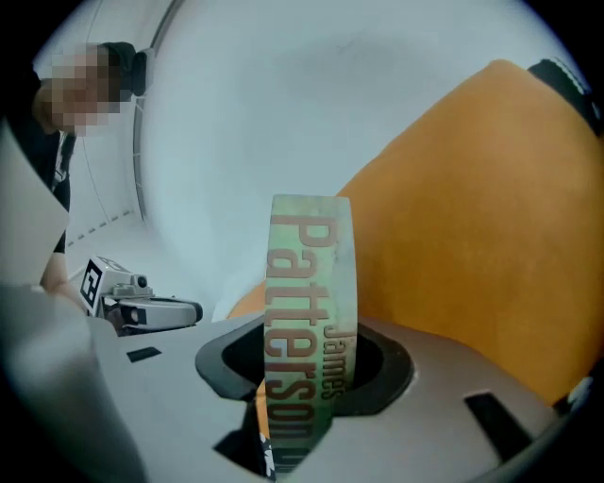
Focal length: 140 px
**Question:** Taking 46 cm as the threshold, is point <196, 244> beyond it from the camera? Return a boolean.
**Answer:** true

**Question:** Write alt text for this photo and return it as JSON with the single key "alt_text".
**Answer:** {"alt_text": "Fisheye view of a green James Patterson book standing upright near a large orange surface, with a person and a white device at the left."}

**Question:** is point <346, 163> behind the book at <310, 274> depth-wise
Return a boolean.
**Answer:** true

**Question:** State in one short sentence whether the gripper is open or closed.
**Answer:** The gripper looks partly open, with its jaws on either side of a book.

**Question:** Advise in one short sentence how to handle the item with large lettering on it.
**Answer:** Grip the book firmly across its covers so that it stays shut and its pages don't bend.

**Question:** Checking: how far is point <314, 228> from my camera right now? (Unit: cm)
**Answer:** 8.4 cm

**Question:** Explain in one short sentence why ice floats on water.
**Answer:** Ice floats because water expands as it freezes, making ice less dense than liquid water.

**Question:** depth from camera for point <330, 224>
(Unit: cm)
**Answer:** 8.5 cm

